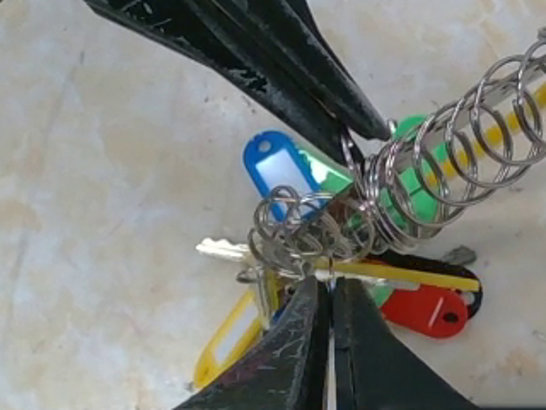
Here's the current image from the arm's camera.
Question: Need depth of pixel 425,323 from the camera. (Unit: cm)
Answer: From where the picture was taken, pixel 425,323 is about 24.2 centimetres away.

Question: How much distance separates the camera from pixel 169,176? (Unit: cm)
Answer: The range from the camera to pixel 169,176 is 28.5 centimetres.

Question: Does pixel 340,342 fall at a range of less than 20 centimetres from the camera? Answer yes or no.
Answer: yes

